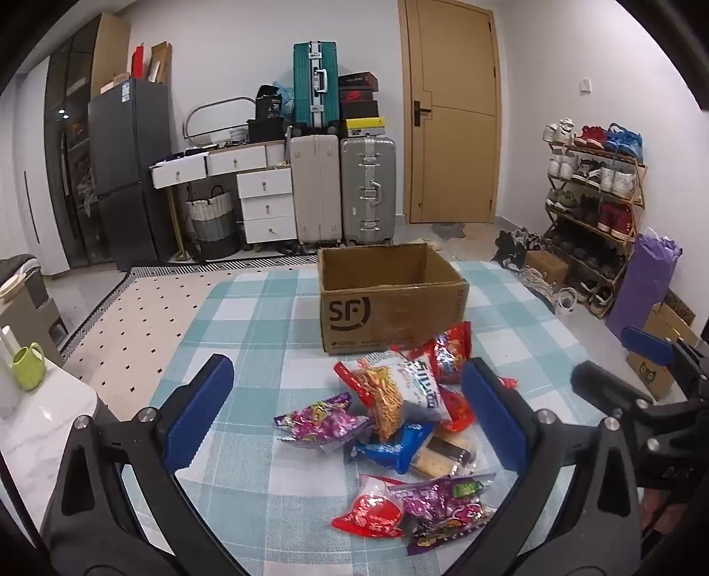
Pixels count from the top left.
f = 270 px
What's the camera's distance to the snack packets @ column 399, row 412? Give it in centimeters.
I'd estimate 26.1 centimeters.
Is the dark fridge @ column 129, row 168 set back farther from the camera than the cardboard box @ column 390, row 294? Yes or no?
Yes
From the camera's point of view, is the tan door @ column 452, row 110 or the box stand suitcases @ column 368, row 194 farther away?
The tan door, I'd say.
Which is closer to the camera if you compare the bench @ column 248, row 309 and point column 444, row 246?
That's the bench @ column 248, row 309.
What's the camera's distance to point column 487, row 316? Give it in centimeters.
51.6 centimeters, roughly.
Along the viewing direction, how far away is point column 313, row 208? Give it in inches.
Depth: 77.9 inches.
